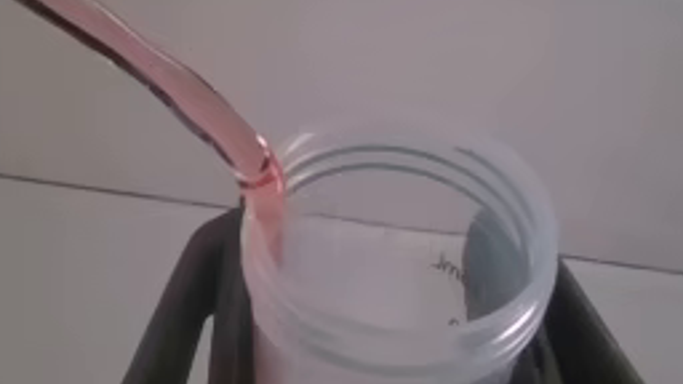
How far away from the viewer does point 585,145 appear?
47.43 inches

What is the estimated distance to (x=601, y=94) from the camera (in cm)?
121.5

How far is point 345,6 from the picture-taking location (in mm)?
1163

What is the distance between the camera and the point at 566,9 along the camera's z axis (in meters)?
1.217

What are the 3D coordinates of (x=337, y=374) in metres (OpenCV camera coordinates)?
(-0.001, 0.020, 0.093)

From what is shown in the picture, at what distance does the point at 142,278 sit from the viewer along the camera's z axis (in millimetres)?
1037

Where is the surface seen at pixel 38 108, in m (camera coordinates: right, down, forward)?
(-0.376, -0.103, 1.067)

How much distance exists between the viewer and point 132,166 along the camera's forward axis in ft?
3.542

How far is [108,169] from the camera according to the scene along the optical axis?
107.3cm

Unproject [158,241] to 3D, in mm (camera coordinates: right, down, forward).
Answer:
(-226, 62, 1054)

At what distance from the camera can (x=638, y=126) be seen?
1.222 metres

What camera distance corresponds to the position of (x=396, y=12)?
1.175 m
